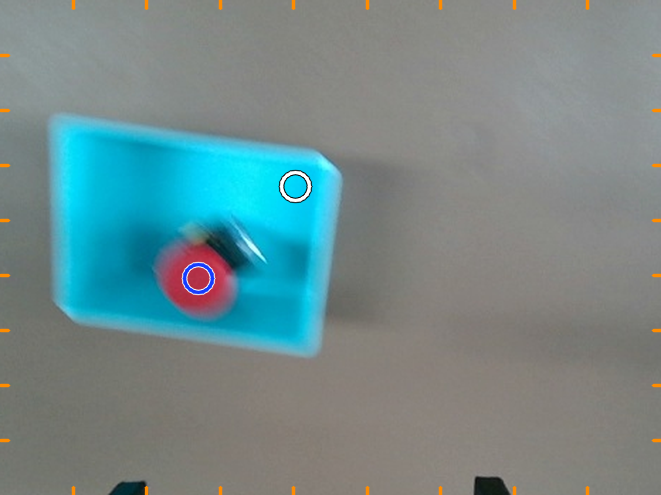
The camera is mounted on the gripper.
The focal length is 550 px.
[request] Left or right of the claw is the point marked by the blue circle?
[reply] left
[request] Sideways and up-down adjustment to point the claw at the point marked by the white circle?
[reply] left 2.4 cm, then up 10.8 cm
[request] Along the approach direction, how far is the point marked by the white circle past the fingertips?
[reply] 19.6 cm
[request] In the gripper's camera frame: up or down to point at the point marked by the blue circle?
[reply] up
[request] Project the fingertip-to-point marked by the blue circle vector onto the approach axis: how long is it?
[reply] 12.7 cm
